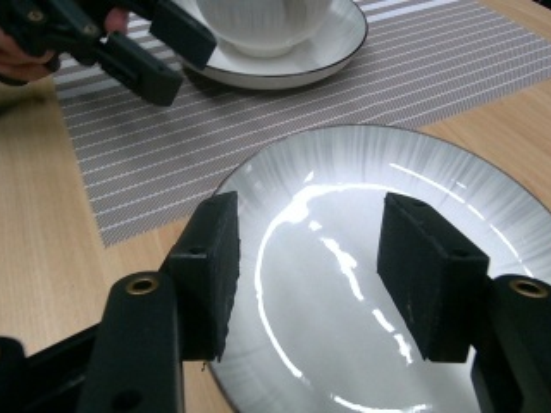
Query: How much extra depth does the spot at <462, 23> have over the spot at <284, 145>? Measure in metres. Roughly is fine.
Result: 0.18
Query: How much extra depth does the spot at <307, 24> have over the spot at <95, 257>? Measure in metres. Roughly is fine.
Result: 0.07
Query: How much extra depth does the spot at <186, 81> have over the spot at <7, 69>? Measure in metres. Roughly is fine.
Result: 0.08
Query: Under 0.6 m from the camera, the spot at <245, 110>? (Y/N)
Result: Y
Query: How far is the spot at <186, 81> to the spot at <7, 69>? Measure in metres. Roughly is fine.
Result: 0.13
